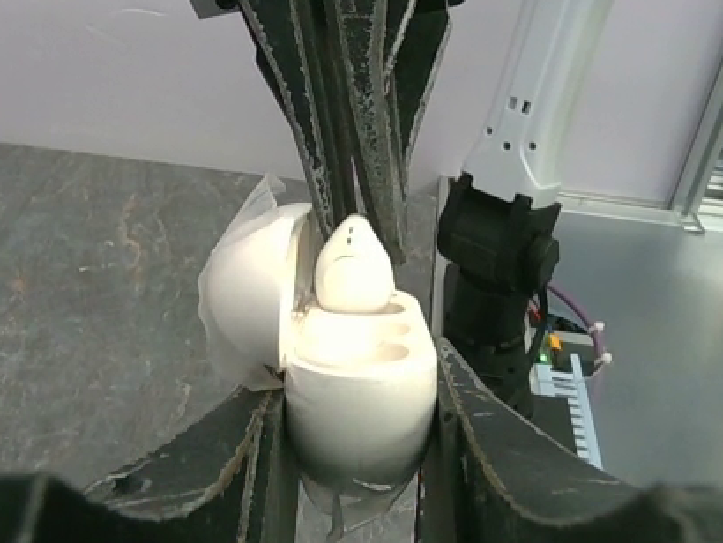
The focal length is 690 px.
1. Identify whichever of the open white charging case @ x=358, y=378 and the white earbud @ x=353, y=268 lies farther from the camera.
white earbud
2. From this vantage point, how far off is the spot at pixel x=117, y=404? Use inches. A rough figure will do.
20
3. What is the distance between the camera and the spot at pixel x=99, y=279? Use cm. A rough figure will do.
63
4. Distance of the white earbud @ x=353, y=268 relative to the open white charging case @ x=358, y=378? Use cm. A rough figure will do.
3
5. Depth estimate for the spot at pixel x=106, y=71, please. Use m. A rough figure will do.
0.83
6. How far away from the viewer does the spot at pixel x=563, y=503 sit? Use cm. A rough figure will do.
7
